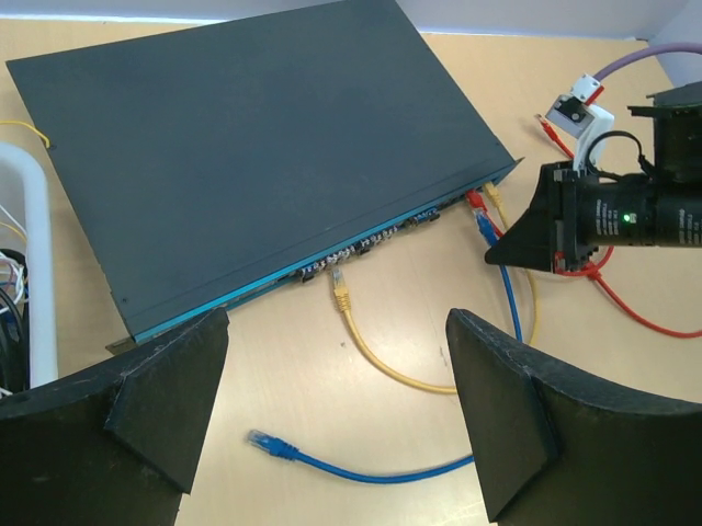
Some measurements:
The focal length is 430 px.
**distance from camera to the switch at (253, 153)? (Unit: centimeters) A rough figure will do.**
41 centimeters or so.

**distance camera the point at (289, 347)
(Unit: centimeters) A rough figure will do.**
The point at (289, 347) sits about 40 centimeters away.

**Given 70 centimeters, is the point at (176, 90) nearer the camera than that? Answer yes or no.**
yes

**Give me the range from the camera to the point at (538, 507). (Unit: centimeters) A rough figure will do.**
Its depth is about 8 centimeters.

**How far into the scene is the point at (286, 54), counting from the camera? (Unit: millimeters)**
Close to 465 millimeters.

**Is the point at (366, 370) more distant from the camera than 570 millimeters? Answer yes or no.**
no

